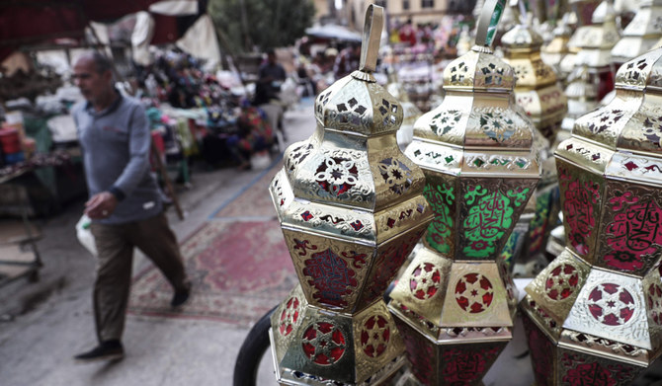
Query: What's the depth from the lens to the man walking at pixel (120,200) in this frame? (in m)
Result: Around 2.65 m
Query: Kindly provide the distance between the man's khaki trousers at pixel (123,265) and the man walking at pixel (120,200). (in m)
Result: Around 0.42 m
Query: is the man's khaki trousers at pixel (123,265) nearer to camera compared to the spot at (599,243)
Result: Nope
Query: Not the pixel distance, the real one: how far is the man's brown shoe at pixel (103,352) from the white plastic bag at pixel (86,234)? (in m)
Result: Around 0.69 m
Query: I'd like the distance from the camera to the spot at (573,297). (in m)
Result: Around 1.18 m
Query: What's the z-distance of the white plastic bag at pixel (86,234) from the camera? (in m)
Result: Around 2.99 m
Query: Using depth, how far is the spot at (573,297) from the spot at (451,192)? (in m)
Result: Around 0.38 m
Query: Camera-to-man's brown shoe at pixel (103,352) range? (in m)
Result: Around 2.84 m
